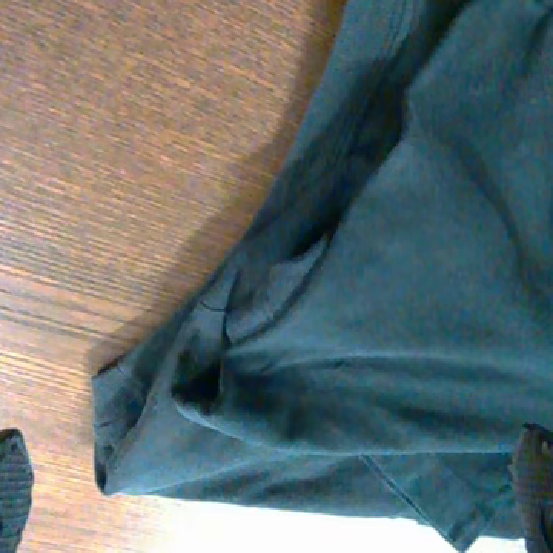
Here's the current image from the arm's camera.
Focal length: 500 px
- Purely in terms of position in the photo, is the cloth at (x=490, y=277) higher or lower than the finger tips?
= higher
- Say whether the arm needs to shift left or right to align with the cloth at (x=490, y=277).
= right
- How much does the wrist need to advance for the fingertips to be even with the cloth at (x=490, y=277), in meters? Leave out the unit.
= 0.103
